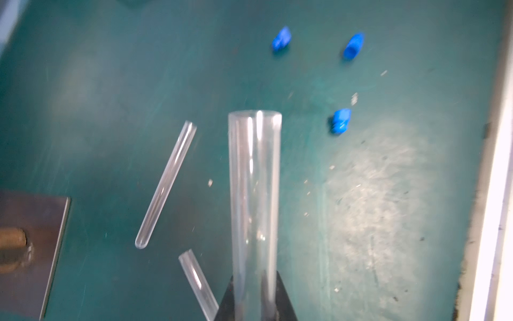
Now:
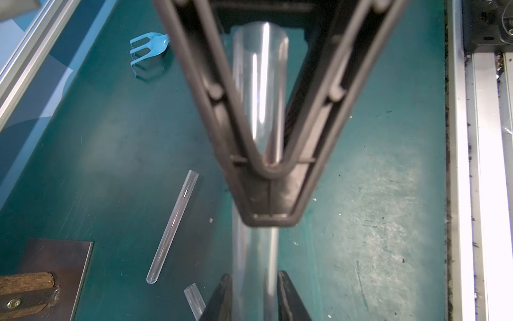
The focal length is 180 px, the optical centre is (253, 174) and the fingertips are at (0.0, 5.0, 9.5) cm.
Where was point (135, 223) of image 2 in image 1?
[120, 180]
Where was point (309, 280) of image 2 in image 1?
[317, 253]
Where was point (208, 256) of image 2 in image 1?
[206, 222]
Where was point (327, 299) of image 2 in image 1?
[335, 273]
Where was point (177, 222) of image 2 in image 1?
[170, 182]
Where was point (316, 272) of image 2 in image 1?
[326, 245]
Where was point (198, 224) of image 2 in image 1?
[195, 186]
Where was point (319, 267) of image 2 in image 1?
[330, 240]
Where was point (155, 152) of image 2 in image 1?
[142, 98]
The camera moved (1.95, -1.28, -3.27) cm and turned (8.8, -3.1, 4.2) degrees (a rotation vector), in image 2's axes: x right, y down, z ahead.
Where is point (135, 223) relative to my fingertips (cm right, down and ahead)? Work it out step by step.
In image 1: (120, 180)
Lens distortion: small
Corrected for the turn = (120, 180) rotated by (-8.8, 3.1, -4.2) degrees = (134, 217)
Parallax in y = 217 - 223 = -6 px, too small to triangulate
Depth by eye ≈ 26.6 cm
Right of the camera ≈ -17.4 cm
Down from the camera ≈ 6.7 cm
Offset = (right, down, depth) - fingertips = (-17.4, 6.7, 26.6) - (0.0, 5.0, 9.5) = (-17.4, 1.7, 17.1) cm
Is that point where the fingertips would close? no
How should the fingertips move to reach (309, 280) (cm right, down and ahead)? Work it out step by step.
In image 1: (317, 253)
Lens distortion: small
Corrected for the turn = (317, 253) rotated by (-8.8, 3.1, -4.2) degrees = (342, 285)
Parallax in x = 342 - 309 = 33 px
Pixels from centre = 342 - 253 = 89 px
Depth = (focal length * move right - pixels from centre * move ahead) / parallax = (180 * 1.95 - 89 * (-3.27)) / 33 = (351 - (-291.03)) / 33 = 642.03 / 33 = 19.5 cm
Right of the camera ≈ 6.1 cm
Down from the camera ≈ 10.7 cm
Offset = (right, down, depth) - fingertips = (6.1, 10.7, 19.5) - (0.0, 5.0, 9.5) = (6.1, 5.7, 10.0) cm
Is that point where the fingertips would close? no
